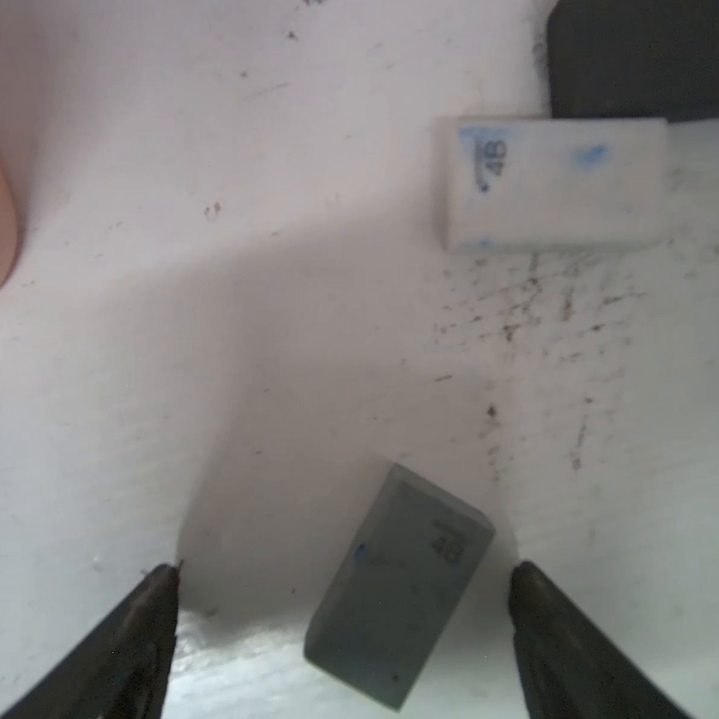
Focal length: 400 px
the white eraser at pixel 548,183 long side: 45 mm
